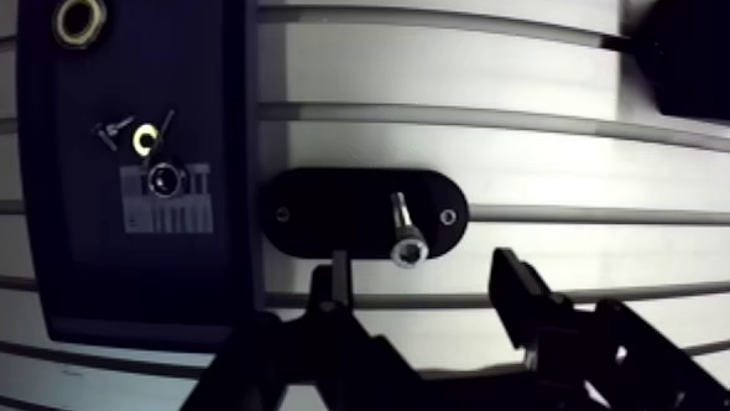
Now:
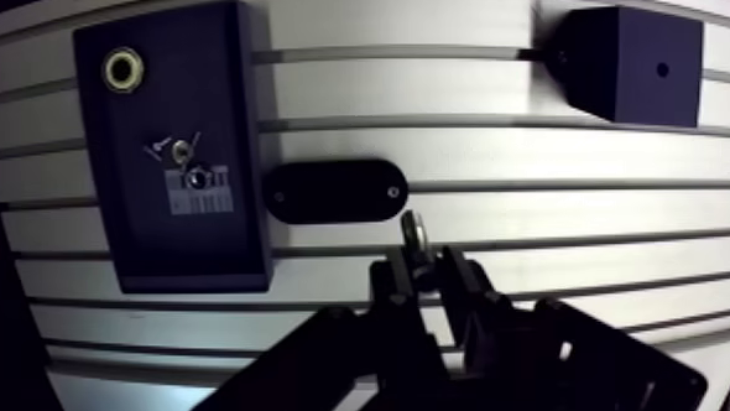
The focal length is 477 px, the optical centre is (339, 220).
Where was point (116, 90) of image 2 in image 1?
[67, 46]
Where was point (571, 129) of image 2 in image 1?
[661, 144]
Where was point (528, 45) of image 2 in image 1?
[616, 31]
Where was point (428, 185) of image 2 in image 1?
[491, 210]
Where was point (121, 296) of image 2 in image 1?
[50, 343]
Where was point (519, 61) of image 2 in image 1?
[605, 50]
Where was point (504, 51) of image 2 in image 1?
[587, 36]
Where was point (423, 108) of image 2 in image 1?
[490, 100]
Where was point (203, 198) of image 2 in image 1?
[171, 211]
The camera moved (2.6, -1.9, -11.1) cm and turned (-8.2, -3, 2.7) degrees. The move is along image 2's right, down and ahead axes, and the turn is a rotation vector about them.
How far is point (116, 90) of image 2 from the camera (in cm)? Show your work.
In image 1: (67, 46)
Lens distortion: too large to triangulate
Estimated depth ≈ 30.9 cm
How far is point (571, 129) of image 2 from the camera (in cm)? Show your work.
In image 1: (661, 144)
Lens distortion: too large to triangulate
Estimated depth ≈ 32.8 cm
